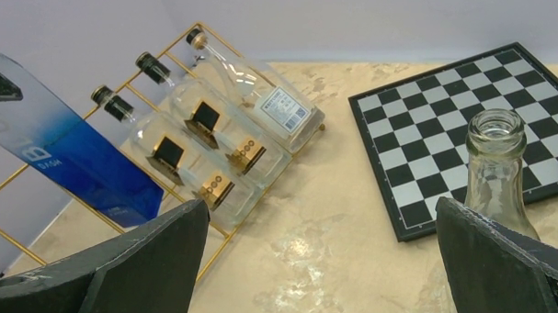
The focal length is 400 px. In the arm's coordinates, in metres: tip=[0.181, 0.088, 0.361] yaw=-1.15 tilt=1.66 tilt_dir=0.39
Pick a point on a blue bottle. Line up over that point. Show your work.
Blue bottle: pixel (63, 148)
Where the gripper would land: below the image
Error right in the image ≈ -0.328 m
Error up in the image ≈ 0.247 m
Image right, in the arm's axes = (cos(yaw), sin(yaw)) = (cos(-1.15), sin(-1.15)) = (0.408, -0.913)
Image up, in the arm's axes = (-sin(yaw), cos(yaw)) = (0.913, 0.408)
Move = error right · image right + error up · image up = -0.328 · (0.408, -0.913) + 0.247 · (0.913, 0.408) = (0.092, 0.400) m
Goal = tip + move = (0.181, 0.088) + (0.092, 0.400) = (0.273, 0.488) m
Distance to move = √(0.092² + 0.400²) = 0.410 m
Already lined up (within 0.02 m)? 0.410 ≥ 0.02, so no
